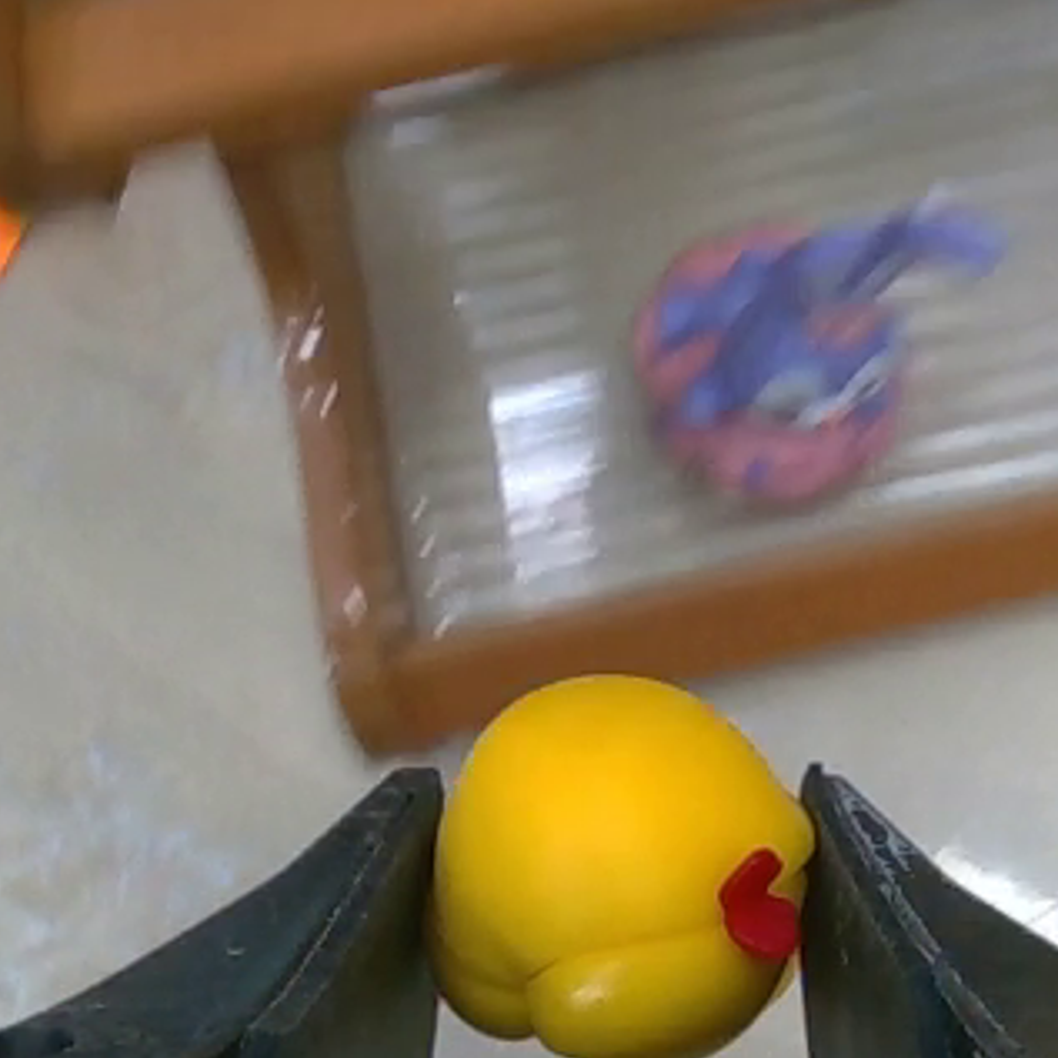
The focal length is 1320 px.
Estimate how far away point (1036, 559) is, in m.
0.263
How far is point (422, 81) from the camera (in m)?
0.154
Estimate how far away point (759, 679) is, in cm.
28.5
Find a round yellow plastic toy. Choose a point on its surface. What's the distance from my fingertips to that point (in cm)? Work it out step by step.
Where the fingertips would meet: pixel (621, 803), depth ≈ 14.9 cm
Round yellow plastic toy: pixel (625, 849), depth ≈ 11.1 cm
Ahead = object depth - fingertip depth = 11.1 - 14.9 = -3.8 cm
Right of the fingertips ≈ 0.1 cm
Down from the fingertips ≈ -0.1 cm
Straight-line distance = √(ahead² + right² + down²) = √((-3.8)² + 0.1² + (-0.1)²) = 3.8 cm
